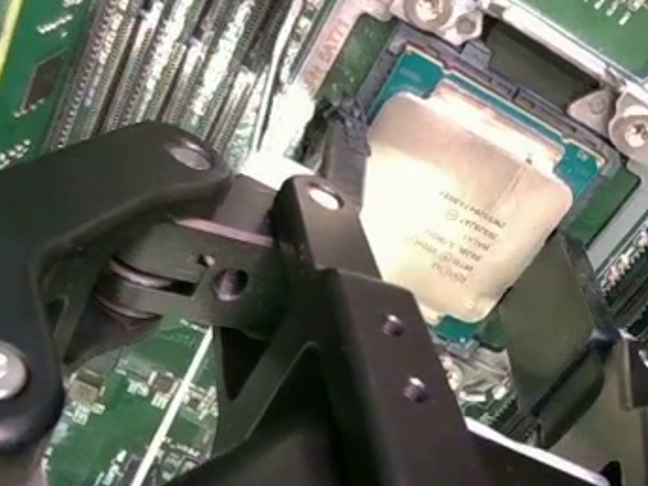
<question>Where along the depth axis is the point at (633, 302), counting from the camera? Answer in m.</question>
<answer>Roughly 0.161 meters from the viewpoint.</answer>
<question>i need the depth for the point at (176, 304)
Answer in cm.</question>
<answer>Its depth is about 10.8 centimeters.</answer>
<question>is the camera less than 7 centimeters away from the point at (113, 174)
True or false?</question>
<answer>False.</answer>
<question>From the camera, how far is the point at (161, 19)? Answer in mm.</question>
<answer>Roughly 144 millimeters.</answer>
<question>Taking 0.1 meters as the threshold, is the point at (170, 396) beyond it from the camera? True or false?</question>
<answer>True.</answer>
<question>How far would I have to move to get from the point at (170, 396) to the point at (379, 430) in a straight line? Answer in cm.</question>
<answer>approx 13.3 centimeters</answer>
